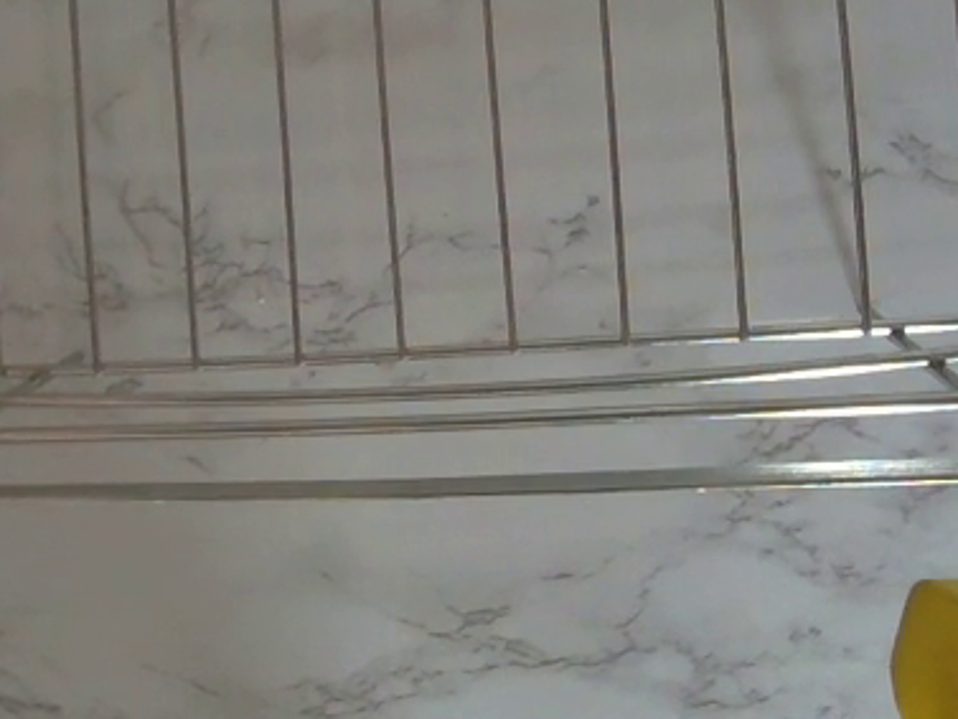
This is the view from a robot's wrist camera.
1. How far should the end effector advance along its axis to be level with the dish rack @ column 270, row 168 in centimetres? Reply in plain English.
21.8 cm from the fingertips.
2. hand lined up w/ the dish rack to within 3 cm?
No
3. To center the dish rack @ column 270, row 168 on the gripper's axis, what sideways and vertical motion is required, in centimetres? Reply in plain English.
Shift 4.1 cm left and 3.6 cm down.
